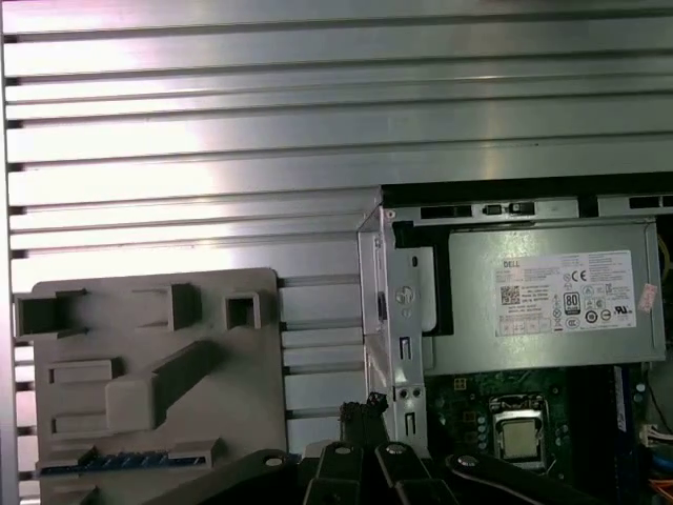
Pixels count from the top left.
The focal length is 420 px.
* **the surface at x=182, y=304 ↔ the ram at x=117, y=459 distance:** 14.6 cm
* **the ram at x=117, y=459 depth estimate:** 35.4 cm
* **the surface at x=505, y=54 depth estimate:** 38.9 cm
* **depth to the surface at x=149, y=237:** 37.8 cm
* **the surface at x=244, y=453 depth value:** 36.7 cm
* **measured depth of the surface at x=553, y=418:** 36.4 cm
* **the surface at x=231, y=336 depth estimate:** 37.1 cm
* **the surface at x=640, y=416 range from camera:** 36.3 cm
